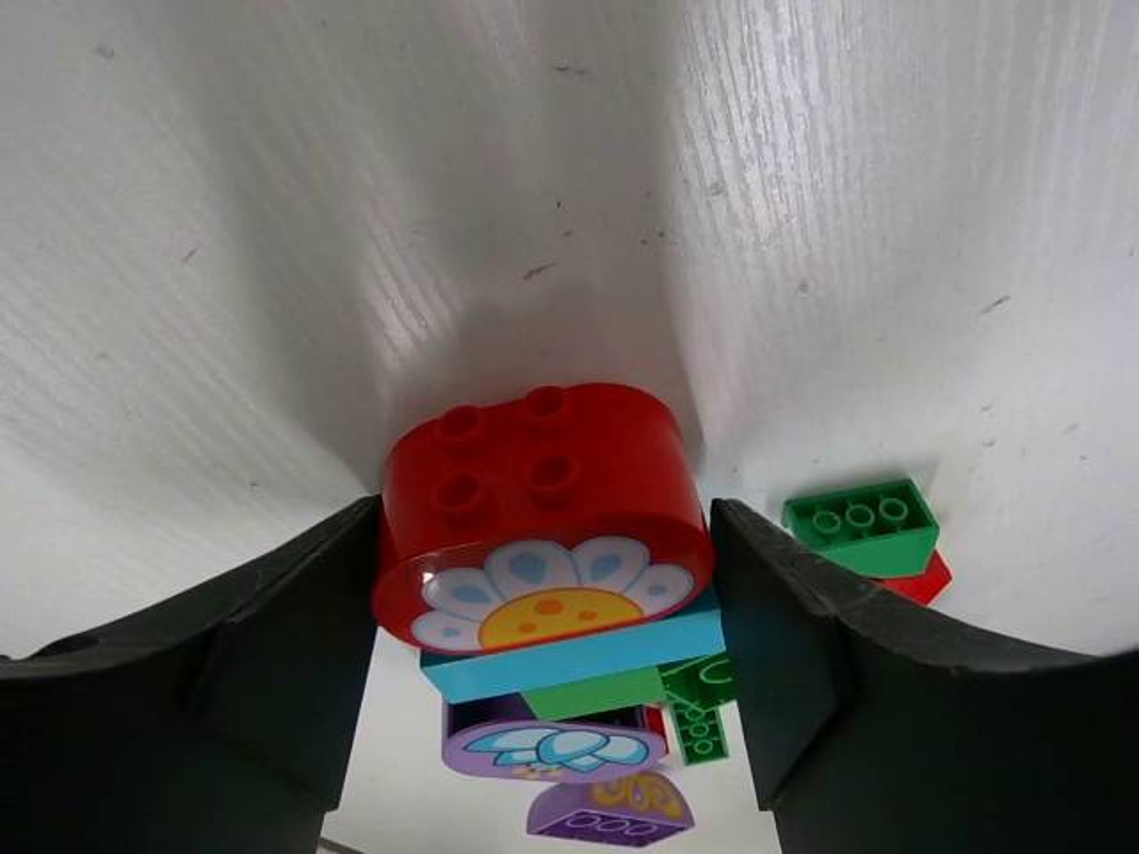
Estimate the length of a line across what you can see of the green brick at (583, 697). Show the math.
Real size ≈ 3.1 cm
Edge pixels: (531, 708), (660, 683)
Size in pixels = √((660 - 531)² + (708 - 683)²) = 131 px
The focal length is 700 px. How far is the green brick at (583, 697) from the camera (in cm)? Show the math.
Depth = focal length × real size / size in pixels = 700 × 3.1 / 131 = 16.6 cm
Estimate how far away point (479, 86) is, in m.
0.093
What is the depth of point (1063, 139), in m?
0.108
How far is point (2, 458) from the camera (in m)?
0.131
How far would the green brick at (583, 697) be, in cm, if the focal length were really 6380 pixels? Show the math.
Depth = focal length × real size / size in pixels = 6380 × 3.1 / 131 = 151.0 cm
